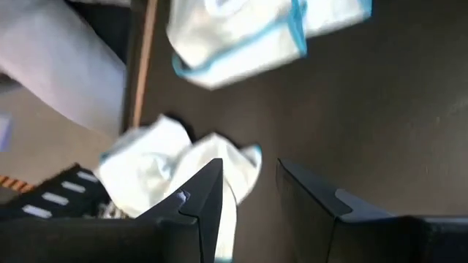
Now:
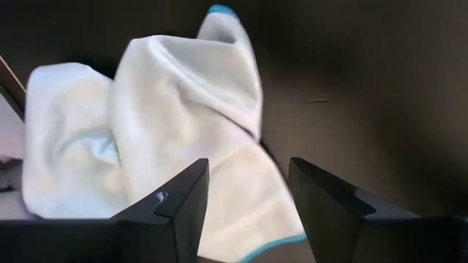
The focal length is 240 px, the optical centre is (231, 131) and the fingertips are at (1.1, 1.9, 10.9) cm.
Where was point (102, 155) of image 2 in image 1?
[163, 172]
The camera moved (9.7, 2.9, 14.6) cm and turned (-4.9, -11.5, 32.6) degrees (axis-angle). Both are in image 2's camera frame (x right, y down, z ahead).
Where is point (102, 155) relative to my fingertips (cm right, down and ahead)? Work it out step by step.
In image 1: (163, 172)
Lens distortion: small
Without the rotation = (163, 172) rotated by (4.9, 11.5, -32.6) degrees = (237, 167)
Disparity in x = 237 - 102 = 135 px
Pixels from centre = 237 - 231 = 6 px
Depth = (focal length · move right - pixels from centre · move ahead) / disparity = (240 · 9.7 - 6 · 14.6) / 135 = (2328 - 87.6) / 135 = 2240.4 / 135 = 16.6 cm
Right of the camera ≈ -9.1 cm
Down from the camera ≈ 1.7 cm
Offset = (right, down, depth) - fingertips = (-9.1, 1.7, 16.6) - (1.1, 1.9, 10.9) = (-10.2, -0.2, 5.7) cm
Between the fingers? no
